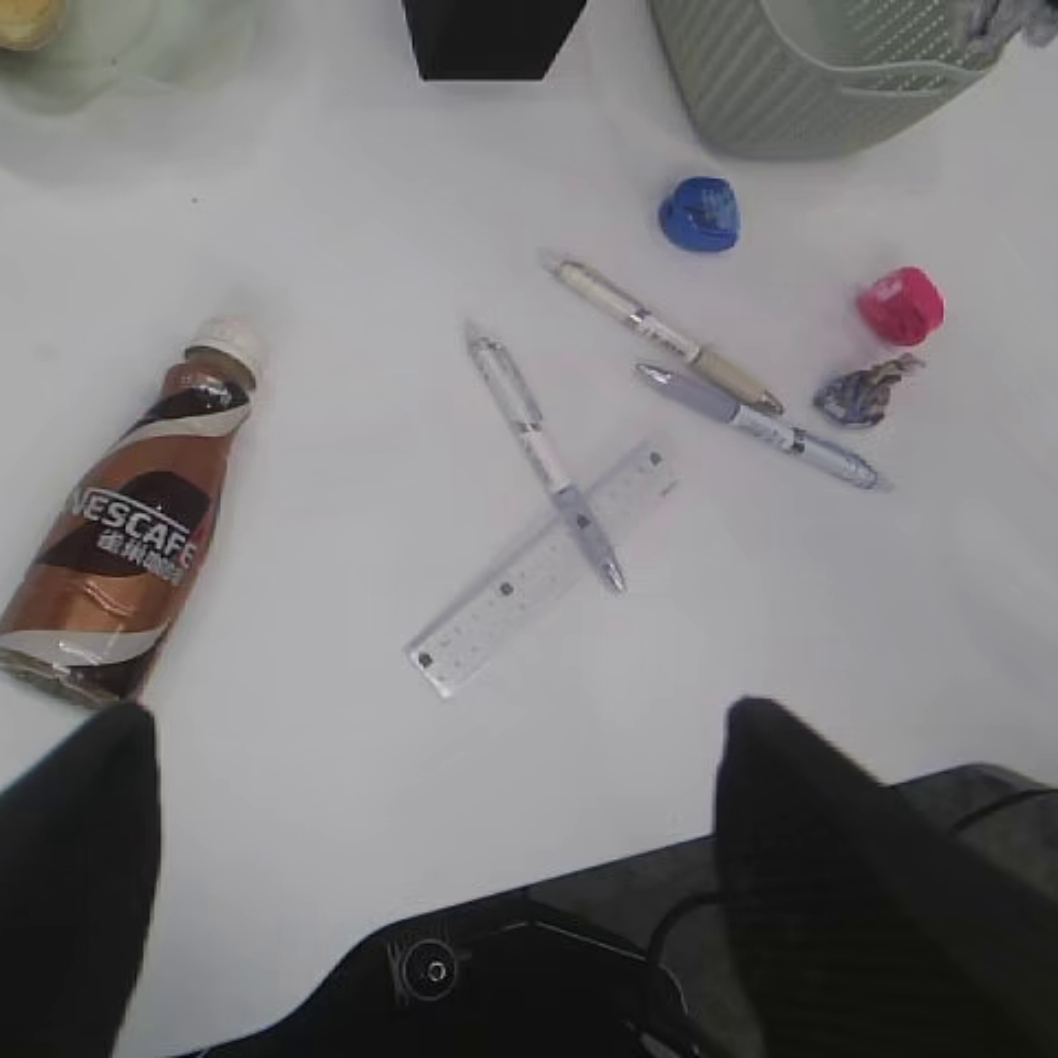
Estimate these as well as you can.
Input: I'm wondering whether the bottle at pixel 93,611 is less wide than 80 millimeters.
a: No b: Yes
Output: b
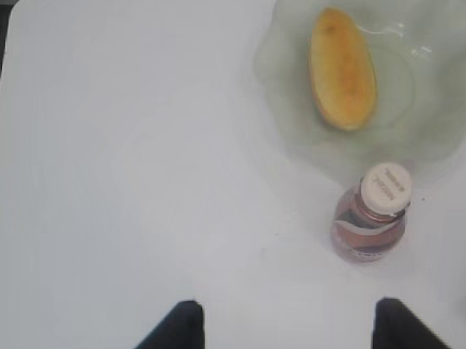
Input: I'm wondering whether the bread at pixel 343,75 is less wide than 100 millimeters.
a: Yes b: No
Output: a
